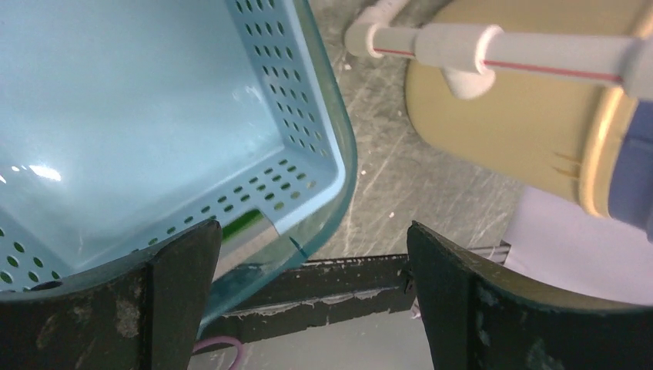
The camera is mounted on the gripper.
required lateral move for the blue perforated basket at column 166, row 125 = left
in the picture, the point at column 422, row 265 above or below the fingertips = below
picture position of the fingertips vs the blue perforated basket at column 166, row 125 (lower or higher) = lower
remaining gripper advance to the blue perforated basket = 10.9cm
